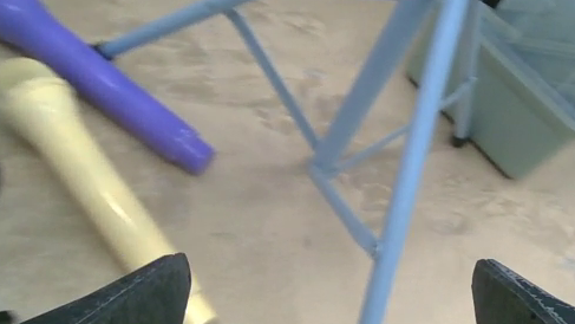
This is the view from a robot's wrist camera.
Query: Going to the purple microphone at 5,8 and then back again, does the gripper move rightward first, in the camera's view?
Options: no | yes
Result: no
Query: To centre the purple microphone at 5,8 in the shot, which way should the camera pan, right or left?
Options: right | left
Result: left
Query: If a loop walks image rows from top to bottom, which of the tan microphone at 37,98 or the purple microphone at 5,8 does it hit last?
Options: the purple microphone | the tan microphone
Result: the tan microphone
